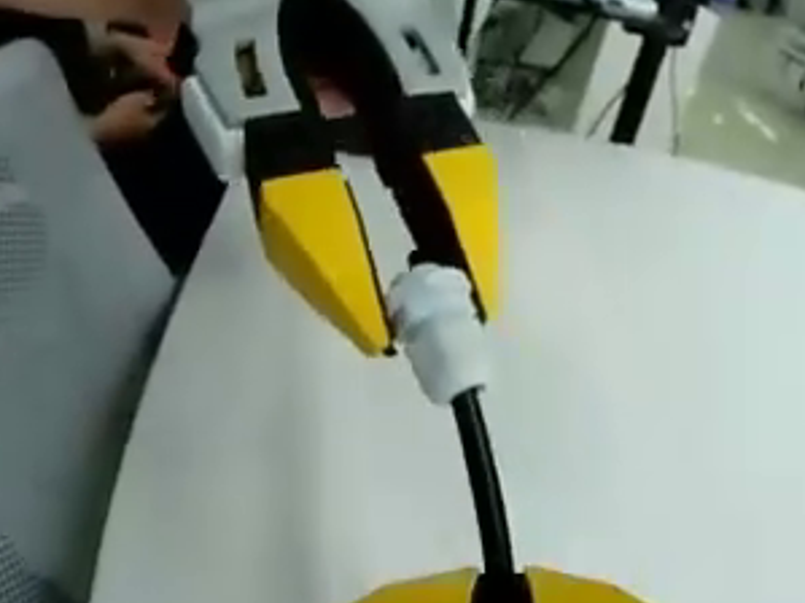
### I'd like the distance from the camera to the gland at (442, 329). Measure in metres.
It's roughly 0.126 m from the lens.

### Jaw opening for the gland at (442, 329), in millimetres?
Best guess: 20 mm.

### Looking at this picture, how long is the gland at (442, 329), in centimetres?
That's around 3.1 cm.

